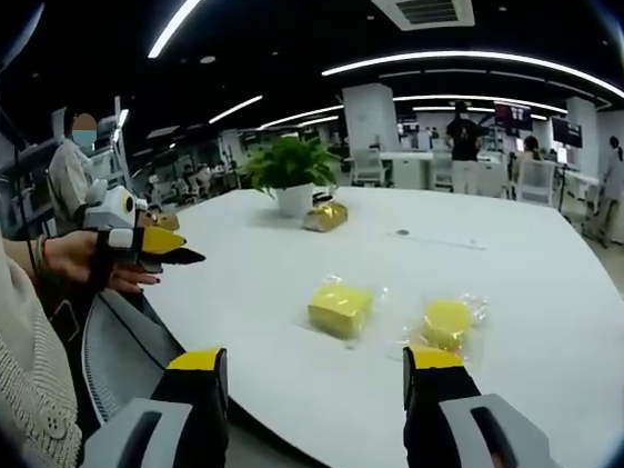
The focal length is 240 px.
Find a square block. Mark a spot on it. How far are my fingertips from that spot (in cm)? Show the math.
Where the fingertips would meet: pixel (334, 344), depth ≈ 12.8 cm
Square block: pixel (341, 307), depth ≈ 35.0 cm
Forward = object depth - fingertip depth = 35.0 - 12.8 = 22.2 cm
Right of the fingertips ≈ 3.0 cm
Down from the fingertips ≈ 3.5 cm
Straight-line distance = √(forward² + right² + down²) = √(22.2² + 3.0² + 3.5²) = 22.7 cm
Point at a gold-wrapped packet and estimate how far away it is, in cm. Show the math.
Position in the image: (326, 216)
Edge pixels: (303, 227), (345, 206)
Span in pixels = √((345 - 303)² + (227 - 206)²) = 47 px
Real span ≈ 16.1 cm
Depth = focal length · real span / span in pixels = 240 · 16.1 / 47 = 82.2 cm
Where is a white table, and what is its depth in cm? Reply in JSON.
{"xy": [513, 274], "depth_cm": 37.9}
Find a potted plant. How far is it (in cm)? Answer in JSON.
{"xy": [291, 168], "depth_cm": 79.0}
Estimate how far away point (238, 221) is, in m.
1.04
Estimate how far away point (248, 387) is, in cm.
27.5
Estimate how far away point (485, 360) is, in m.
0.23
